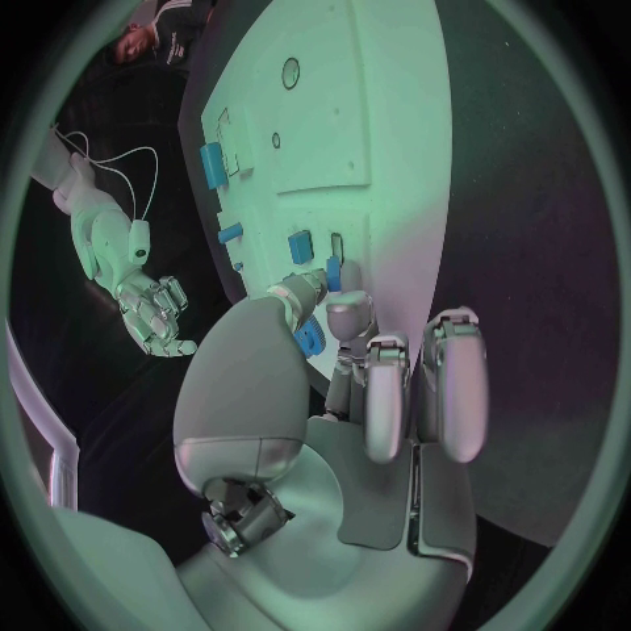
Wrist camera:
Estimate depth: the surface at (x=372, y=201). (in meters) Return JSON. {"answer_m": 0.110}
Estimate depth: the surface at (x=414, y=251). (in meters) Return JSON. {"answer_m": 0.105}
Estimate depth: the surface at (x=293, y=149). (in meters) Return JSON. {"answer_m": 0.124}
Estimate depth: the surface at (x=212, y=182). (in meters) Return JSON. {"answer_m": 0.221}
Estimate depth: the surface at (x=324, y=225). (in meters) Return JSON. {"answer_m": 0.144}
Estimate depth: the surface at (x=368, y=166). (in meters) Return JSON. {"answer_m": 0.097}
